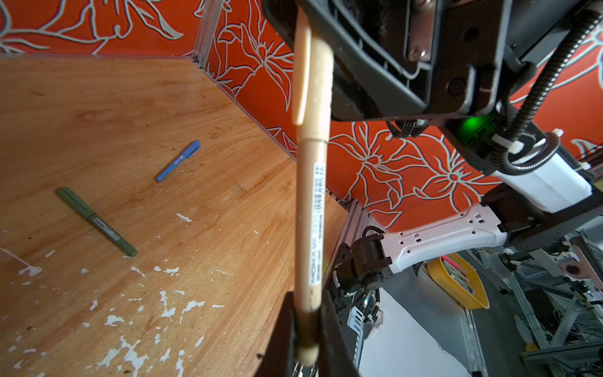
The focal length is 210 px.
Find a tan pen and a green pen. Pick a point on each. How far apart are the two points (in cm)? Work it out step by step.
Tan pen: pixel (312, 63), depth ≈ 7.2 cm
Green pen: pixel (67, 195), depth ≈ 30.4 cm
Gap in the image plane ≈ 35.1 cm
Depth gap = 30.4 - 7.2 = 23.2 cm
Total distance = √(gap in the image plane² + depth gap²) = √(35.1² + 23.2²) = 42.1 cm
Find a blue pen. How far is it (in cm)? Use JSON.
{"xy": [195, 144], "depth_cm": 49.0}
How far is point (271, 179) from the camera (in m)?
0.584
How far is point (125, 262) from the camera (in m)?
0.306
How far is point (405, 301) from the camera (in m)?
0.599
